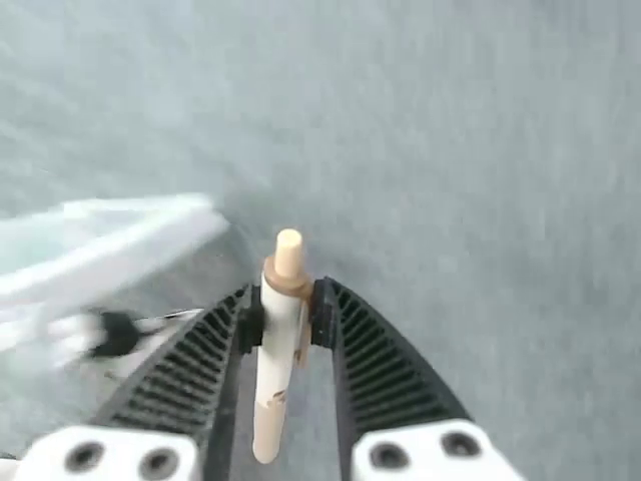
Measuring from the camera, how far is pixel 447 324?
309 millimetres

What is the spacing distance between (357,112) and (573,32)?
0.17 m

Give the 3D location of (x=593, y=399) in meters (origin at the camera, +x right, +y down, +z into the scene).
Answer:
(0.181, 0.107, 0.295)

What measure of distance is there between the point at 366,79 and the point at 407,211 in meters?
0.10

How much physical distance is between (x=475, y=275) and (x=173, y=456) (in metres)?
0.28

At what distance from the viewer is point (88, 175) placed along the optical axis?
34.3 centimetres

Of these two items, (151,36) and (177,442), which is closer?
(177,442)

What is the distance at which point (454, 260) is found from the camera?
31.5 cm

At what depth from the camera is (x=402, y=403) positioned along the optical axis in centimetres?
8.8

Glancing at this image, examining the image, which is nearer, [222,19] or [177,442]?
[177,442]

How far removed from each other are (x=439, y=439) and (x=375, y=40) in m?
0.32

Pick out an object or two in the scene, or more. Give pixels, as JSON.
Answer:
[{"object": "pen", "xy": [274, 381]}]

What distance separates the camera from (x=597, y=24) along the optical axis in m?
0.33

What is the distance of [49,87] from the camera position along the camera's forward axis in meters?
0.36

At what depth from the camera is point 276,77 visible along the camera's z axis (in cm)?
34.4

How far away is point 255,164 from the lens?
1.101ft

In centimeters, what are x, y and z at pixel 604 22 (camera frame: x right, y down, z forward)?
(21.2, -15.5, 33.2)
